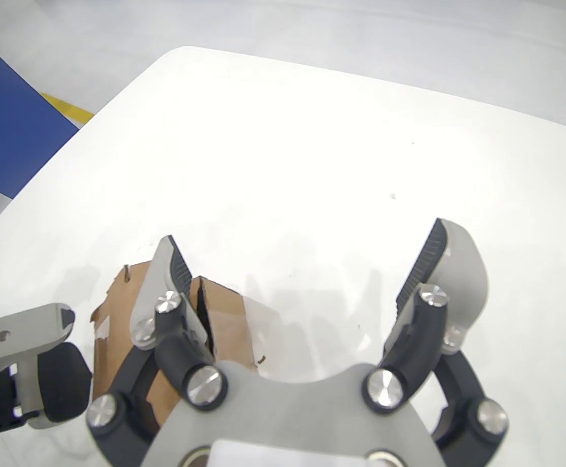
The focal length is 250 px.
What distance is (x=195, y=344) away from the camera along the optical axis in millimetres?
80

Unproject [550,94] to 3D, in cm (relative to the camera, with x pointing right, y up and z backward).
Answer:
(133.3, 68.8, -104.5)

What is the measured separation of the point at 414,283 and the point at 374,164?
0.743 feet

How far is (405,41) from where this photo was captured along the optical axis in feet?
4.62

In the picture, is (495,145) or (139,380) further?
(495,145)

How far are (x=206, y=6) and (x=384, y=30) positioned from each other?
1770mm

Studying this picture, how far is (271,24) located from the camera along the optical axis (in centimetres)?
179.4

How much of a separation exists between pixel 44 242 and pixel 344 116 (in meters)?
0.44

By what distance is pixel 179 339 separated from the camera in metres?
0.07

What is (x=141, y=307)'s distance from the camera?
87 mm

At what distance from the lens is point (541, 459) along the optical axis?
0.502 feet

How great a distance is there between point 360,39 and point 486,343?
6.323ft

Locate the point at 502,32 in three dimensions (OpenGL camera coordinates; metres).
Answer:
(1.347, 1.230, -1.285)

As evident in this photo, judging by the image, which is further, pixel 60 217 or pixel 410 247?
pixel 60 217

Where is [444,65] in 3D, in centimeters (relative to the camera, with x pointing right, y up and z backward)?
(91.5, 94.4, -125.7)

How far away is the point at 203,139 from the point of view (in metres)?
0.35

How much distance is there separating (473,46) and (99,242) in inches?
78.95

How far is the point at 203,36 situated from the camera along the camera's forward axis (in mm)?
1902

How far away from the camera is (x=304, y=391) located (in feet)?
0.19

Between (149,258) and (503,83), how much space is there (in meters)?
1.74

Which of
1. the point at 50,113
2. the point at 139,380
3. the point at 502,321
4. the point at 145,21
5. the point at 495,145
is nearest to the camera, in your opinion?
the point at 139,380

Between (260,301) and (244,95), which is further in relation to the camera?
(244,95)

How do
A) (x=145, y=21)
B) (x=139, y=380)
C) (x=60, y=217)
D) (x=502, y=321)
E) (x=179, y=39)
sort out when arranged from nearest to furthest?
(x=139, y=380) < (x=502, y=321) < (x=60, y=217) < (x=179, y=39) < (x=145, y=21)
